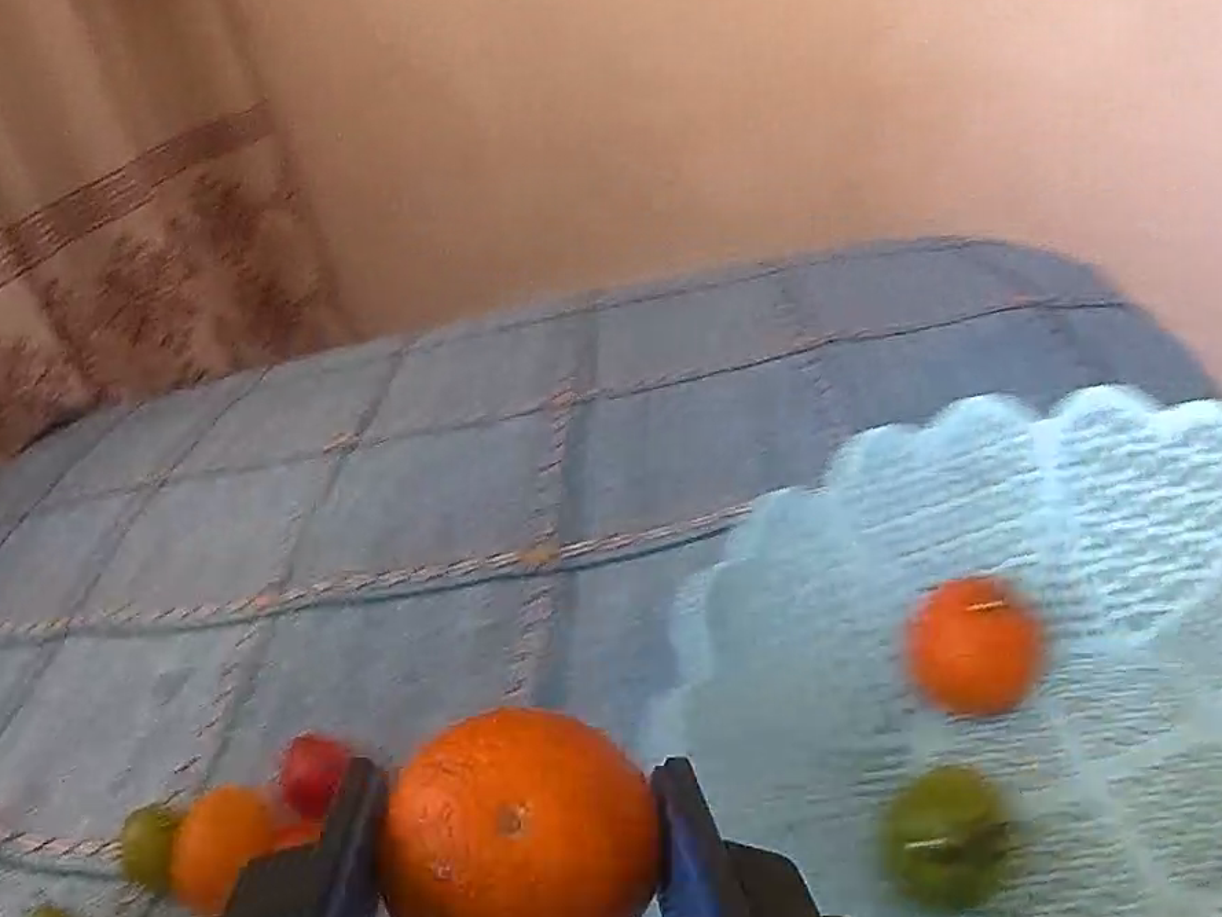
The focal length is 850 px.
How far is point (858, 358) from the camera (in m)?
0.369
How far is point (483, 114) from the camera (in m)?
1.027
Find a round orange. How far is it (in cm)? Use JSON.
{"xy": [517, 822], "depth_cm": 10.0}
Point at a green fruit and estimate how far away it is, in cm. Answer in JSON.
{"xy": [945, 828], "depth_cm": 15.8}
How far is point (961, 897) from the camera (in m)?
0.155
